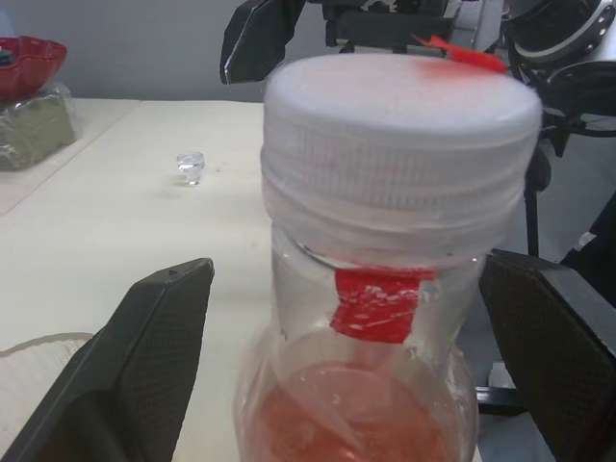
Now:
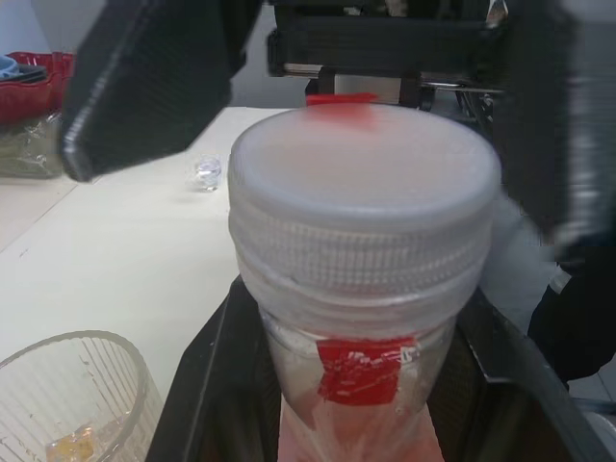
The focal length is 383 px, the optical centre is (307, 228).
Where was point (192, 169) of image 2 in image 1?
[174, 163]
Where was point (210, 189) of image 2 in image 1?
[192, 183]
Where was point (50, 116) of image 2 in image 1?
[18, 104]
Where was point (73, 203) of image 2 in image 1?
[44, 196]
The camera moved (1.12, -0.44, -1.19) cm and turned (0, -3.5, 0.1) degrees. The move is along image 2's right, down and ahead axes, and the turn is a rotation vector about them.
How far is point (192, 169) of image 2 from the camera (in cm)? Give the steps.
In image 1: (174, 163)
Lens distortion: small
With the camera's turn undone = (174, 163) rotated by (0, 3.5, -0.1) degrees = (200, 164)
Parallax in x = 200 - 192 = 8 px, too small to triangulate
Depth ~ 48.5 cm
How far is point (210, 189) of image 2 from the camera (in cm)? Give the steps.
In image 1: (192, 183)
Lens distortion: small
With the camera's turn undone = (192, 183) rotated by (0, 3.5, -0.1) degrees = (217, 184)
Parallax in x = 217 - 210 = 7 px, too small to triangulate
Depth ~ 44.5 cm
